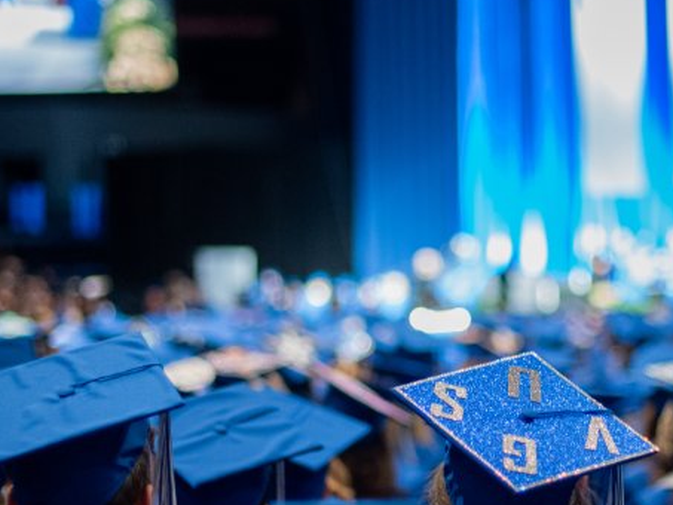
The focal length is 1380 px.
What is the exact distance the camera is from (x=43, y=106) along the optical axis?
20238 millimetres

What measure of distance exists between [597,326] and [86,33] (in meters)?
9.55

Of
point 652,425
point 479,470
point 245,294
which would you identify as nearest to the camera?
point 479,470

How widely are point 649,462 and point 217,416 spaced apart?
259cm

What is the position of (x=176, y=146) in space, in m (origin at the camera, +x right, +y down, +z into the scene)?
(-2.29, -1.52, 20.28)

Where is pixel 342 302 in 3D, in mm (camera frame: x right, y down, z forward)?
(75, 607, 16847)

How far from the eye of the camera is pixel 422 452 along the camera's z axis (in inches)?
267

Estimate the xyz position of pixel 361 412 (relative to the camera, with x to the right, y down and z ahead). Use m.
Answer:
(0.08, 0.49, 4.21)

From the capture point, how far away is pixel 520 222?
19.7m

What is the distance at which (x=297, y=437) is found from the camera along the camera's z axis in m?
2.99

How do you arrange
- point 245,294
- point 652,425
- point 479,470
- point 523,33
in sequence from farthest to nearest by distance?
point 523,33
point 245,294
point 652,425
point 479,470

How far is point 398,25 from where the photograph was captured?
19935 millimetres

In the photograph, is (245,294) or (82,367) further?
(245,294)

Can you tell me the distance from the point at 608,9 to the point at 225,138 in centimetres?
583

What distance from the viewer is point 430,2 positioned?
19819 millimetres

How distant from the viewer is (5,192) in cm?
2038

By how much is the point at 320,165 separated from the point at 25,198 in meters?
4.29

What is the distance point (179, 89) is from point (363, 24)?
113 inches

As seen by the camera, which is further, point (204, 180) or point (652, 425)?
point (204, 180)

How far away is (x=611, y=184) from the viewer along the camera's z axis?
19.6 metres

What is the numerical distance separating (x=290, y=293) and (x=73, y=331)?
31.2 feet

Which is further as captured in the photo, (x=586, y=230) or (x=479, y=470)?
(x=586, y=230)

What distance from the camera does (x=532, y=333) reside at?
10789mm
